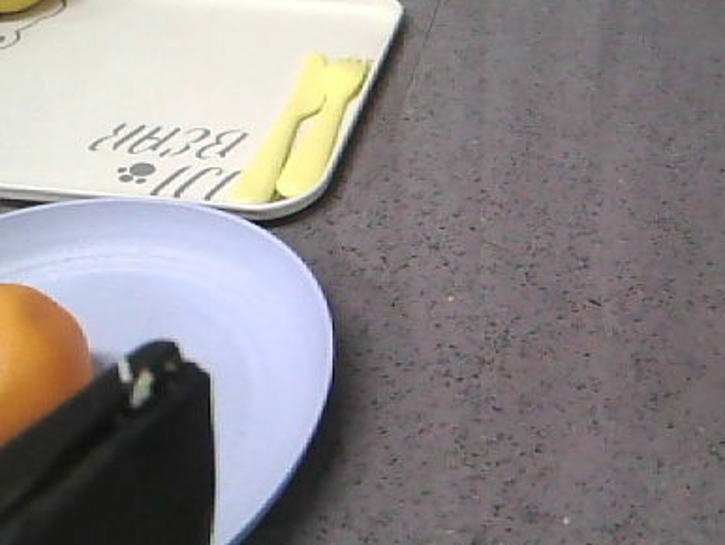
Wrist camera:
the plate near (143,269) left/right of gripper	Left.
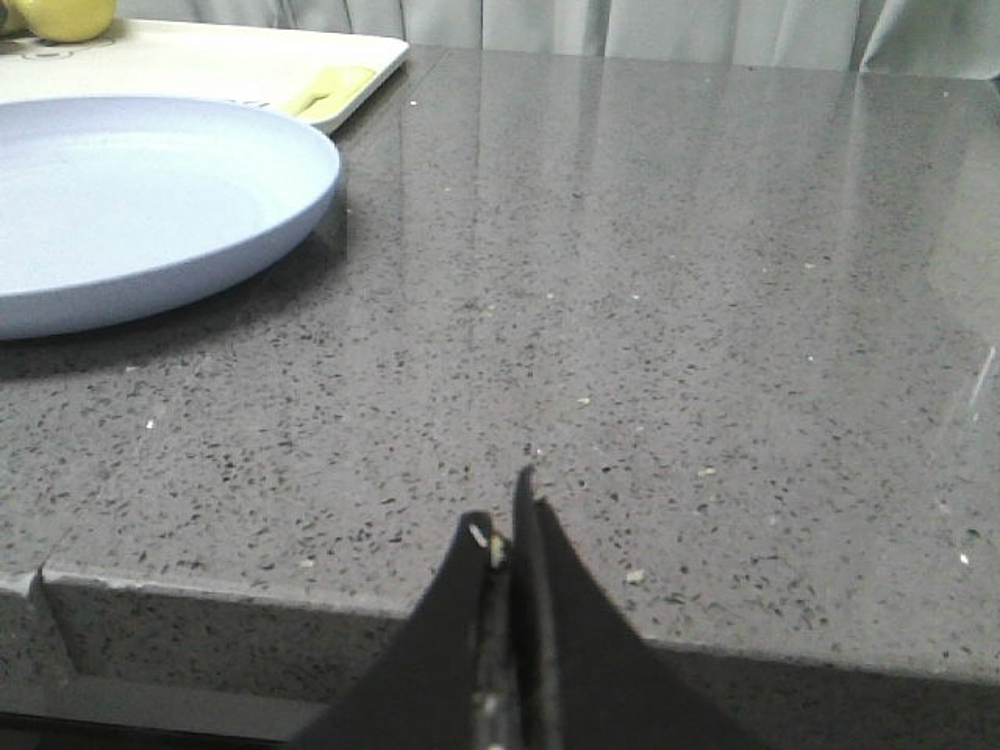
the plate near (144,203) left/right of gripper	Left.
